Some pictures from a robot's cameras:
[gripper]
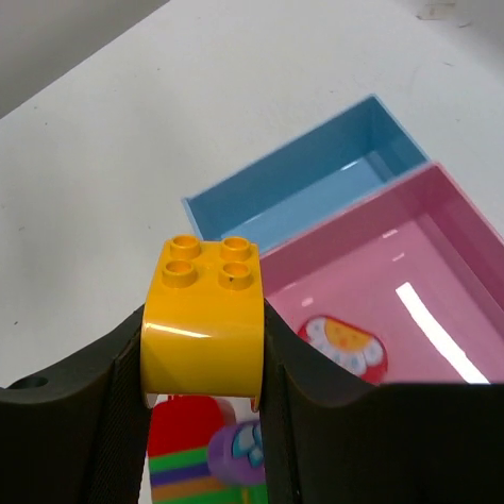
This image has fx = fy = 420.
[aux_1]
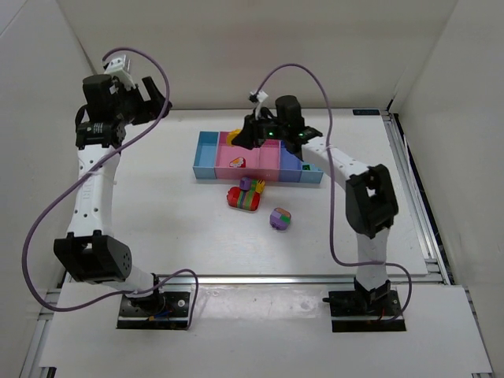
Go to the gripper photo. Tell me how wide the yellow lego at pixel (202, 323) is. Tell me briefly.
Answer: Around 1.2 in across.
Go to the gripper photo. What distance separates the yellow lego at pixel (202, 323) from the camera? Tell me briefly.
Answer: Looks like 4.2 in.
